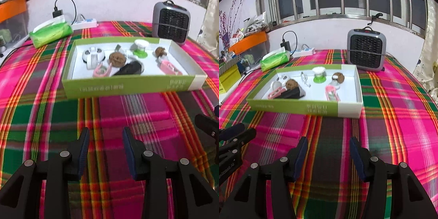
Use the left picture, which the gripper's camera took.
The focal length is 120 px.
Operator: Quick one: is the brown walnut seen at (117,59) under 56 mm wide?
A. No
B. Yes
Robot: B. Yes
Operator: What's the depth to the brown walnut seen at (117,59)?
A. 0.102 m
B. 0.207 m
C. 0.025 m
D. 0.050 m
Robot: B. 0.207 m
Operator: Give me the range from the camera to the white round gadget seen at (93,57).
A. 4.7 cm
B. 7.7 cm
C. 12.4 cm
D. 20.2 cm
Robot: D. 20.2 cm
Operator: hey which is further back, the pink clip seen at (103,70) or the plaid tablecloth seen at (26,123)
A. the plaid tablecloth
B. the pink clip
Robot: B. the pink clip
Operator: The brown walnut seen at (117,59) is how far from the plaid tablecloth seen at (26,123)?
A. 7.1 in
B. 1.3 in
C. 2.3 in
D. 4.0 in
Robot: A. 7.1 in
